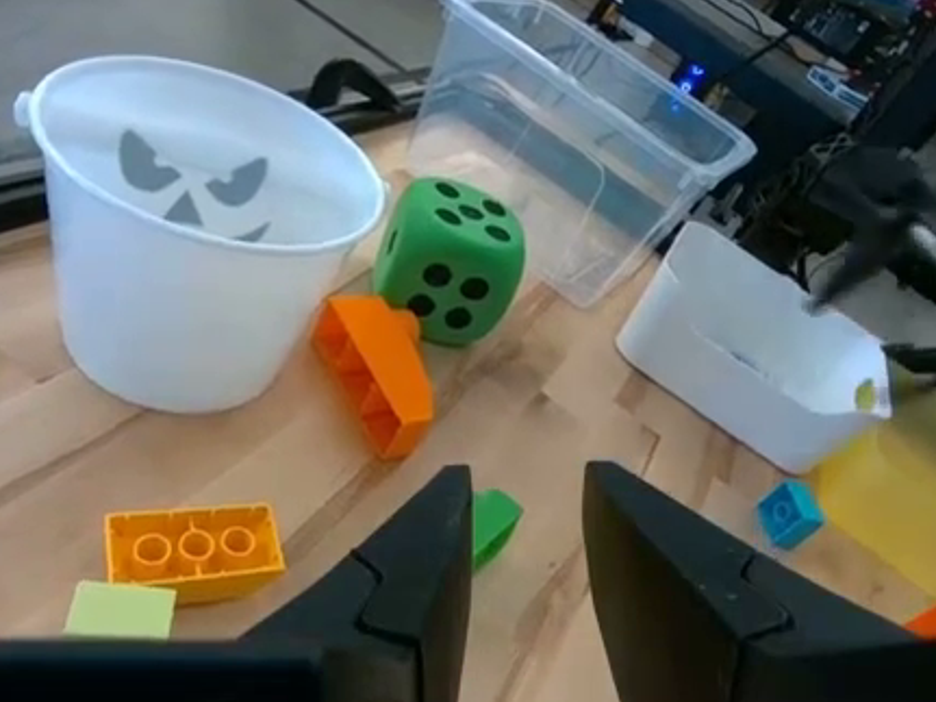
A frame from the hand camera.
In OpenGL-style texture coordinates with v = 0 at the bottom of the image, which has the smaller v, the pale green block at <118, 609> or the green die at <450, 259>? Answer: The pale green block
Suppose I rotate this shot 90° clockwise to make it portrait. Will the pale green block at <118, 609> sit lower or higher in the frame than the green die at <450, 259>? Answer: Higher
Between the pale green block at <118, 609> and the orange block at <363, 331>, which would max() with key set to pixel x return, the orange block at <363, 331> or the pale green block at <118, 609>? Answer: The orange block
